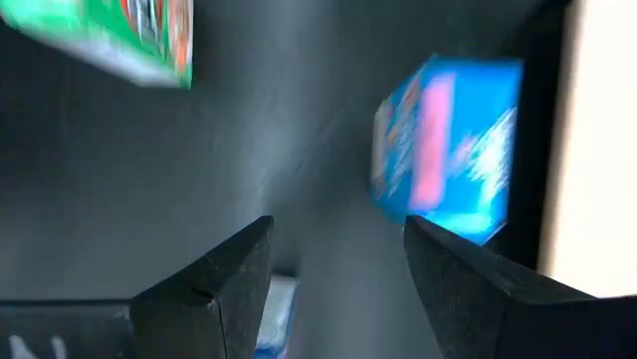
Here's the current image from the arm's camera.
Would a straight-line move of 9.6 centimetres from the gripper's fingertips be too short to reach the blue carton @ [445, 118]? True or false? -> False.
fingertips to the left of the green cereal carton @ [129, 35]? True or false? -> False.
Hey, in this wrist-cam shot, is the blue carton @ [445, 118] down or up from the green cereal carton @ [129, 35]? -> Down.
